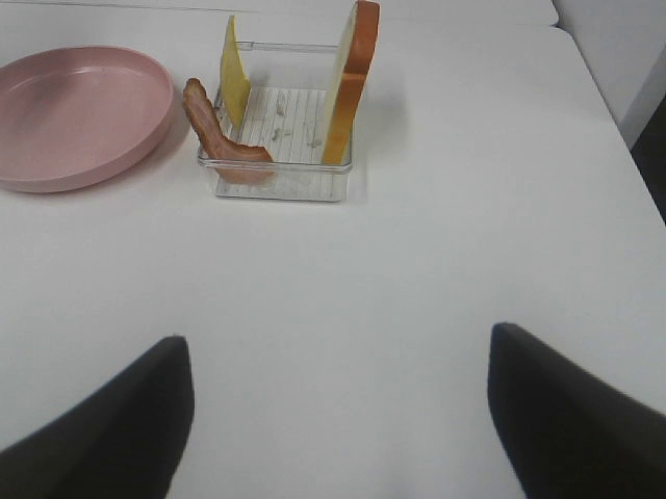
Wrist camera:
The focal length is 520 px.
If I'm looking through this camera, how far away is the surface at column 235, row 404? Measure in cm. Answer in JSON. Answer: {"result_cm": 35.5}
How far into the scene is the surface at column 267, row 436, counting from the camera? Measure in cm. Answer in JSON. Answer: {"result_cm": 34.1}
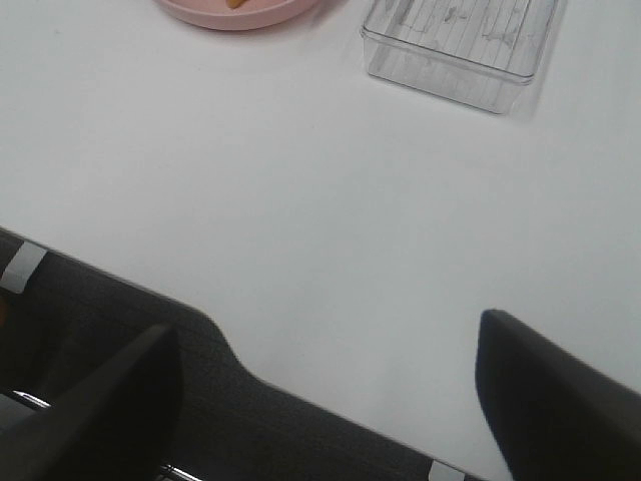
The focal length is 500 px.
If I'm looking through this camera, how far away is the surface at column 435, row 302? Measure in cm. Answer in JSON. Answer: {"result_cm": 33.9}
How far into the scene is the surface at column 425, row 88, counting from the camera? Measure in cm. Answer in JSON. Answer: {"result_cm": 41.0}
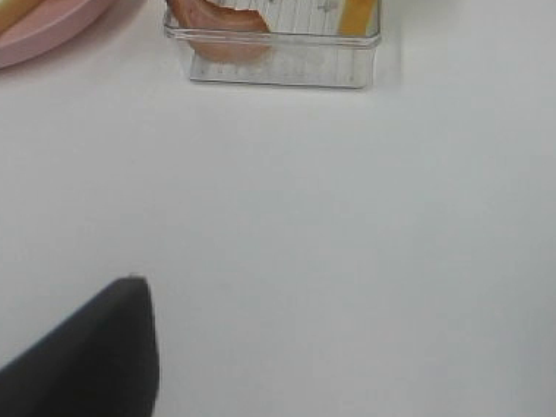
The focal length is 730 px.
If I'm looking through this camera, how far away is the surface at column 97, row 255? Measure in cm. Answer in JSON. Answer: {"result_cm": 41.2}
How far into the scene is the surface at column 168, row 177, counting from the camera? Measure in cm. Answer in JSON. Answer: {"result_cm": 43.8}
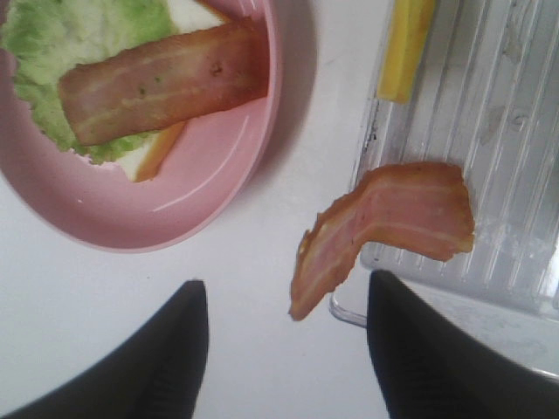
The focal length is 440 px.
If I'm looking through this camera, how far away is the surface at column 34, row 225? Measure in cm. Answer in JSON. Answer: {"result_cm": 32.0}
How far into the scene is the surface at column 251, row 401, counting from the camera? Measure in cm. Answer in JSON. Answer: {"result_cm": 28.4}
